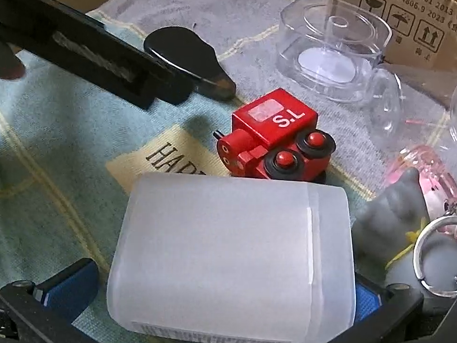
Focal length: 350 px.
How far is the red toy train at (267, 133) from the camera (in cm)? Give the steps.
True span ~ 4.9 cm
Endpoints: (232, 131), (331, 137)
Span in pixels = sqrt((331 - 232)**2 + (137 - 131)**2) = 99 px
Depth = focal length * true span / span in pixels = 350 * 4.9 / 99 = 17.3 cm
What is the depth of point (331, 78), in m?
0.231
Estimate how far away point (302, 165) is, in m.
0.154
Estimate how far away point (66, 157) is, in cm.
18.7
